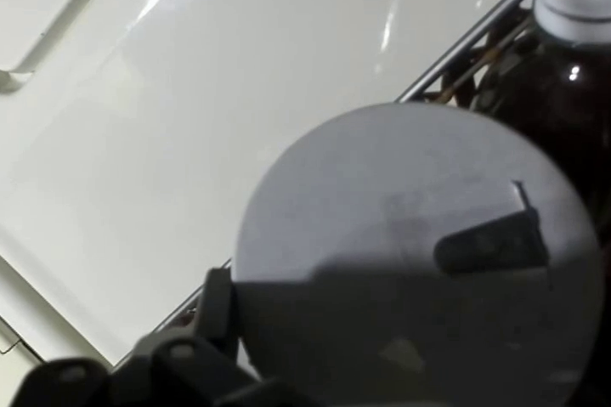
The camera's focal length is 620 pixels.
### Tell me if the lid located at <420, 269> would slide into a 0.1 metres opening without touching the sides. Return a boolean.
true

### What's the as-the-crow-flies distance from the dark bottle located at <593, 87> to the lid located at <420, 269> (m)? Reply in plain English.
0.065 metres

